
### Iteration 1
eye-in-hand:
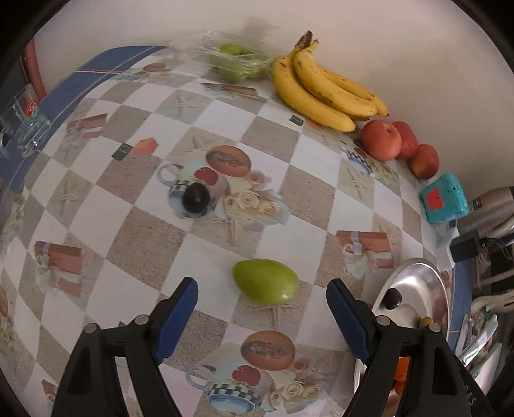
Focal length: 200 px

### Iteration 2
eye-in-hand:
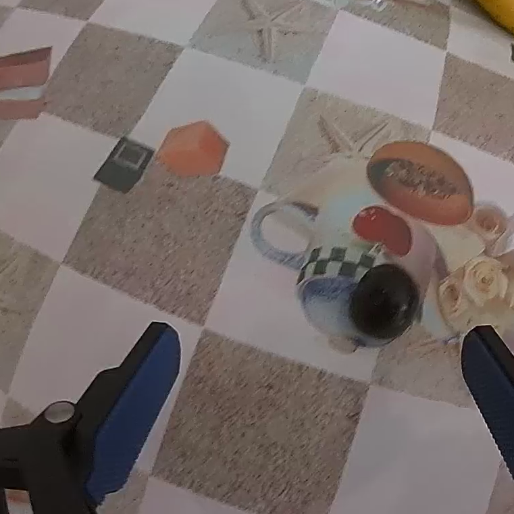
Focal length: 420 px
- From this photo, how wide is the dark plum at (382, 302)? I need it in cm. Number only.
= 3
